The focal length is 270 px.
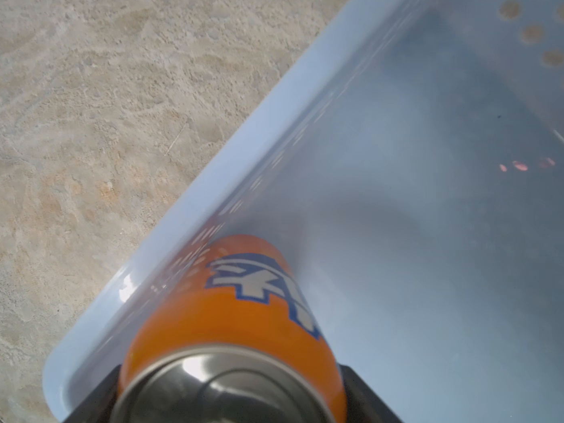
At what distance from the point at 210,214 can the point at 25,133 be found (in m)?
0.168

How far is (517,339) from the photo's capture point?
0.619 feet

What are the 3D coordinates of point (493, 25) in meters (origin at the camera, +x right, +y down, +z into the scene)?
(0.111, -0.094, 0.176)

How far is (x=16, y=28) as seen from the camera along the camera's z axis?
149 millimetres

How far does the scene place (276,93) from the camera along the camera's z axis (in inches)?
3.34

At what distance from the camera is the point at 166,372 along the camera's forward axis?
58 mm

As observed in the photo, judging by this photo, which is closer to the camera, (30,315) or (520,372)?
(30,315)

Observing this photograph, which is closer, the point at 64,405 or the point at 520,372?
the point at 64,405

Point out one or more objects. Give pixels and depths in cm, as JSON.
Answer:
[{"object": "basket", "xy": [233, 167], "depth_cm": 8.5}]

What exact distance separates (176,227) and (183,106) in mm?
106

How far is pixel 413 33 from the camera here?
17.1 centimetres

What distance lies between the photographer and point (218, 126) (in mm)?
166

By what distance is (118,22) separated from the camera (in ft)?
0.511

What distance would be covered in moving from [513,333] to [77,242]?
278mm

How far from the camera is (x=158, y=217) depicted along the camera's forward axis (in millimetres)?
165

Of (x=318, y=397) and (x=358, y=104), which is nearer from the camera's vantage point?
(x=318, y=397)

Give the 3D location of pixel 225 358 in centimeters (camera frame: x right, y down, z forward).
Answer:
(-1.3, 3.1, 5.9)

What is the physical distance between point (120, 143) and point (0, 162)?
0.087m
